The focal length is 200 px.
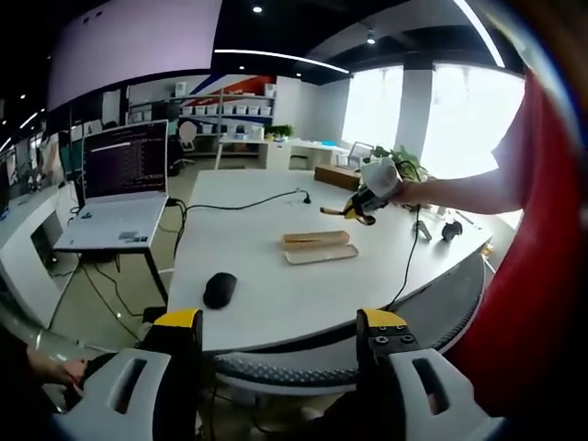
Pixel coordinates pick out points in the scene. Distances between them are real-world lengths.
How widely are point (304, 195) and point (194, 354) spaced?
3.175ft

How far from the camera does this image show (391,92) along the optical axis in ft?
8.475

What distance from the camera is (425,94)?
1.876 m

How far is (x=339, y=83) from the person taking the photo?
403.5 centimetres

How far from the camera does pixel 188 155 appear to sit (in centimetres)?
460.9

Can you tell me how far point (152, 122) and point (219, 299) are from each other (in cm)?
54.5

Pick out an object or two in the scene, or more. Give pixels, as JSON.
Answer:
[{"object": "windows", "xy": [458, 116]}]

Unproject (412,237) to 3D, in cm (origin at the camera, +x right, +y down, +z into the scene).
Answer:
(56.2, 6.7, 74.6)

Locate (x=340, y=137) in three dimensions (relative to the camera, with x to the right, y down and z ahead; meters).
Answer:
(1.290, -2.081, 4.304)

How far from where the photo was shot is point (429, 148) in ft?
7.007

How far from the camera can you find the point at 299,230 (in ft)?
2.258

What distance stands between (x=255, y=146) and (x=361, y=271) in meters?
4.850

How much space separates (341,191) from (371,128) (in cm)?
305.0

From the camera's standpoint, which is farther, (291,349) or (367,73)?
(367,73)

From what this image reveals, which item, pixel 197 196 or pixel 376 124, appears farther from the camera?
pixel 376 124

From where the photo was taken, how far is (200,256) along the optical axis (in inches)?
19.76

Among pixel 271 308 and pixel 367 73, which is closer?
pixel 271 308

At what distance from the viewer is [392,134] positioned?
2.799 meters
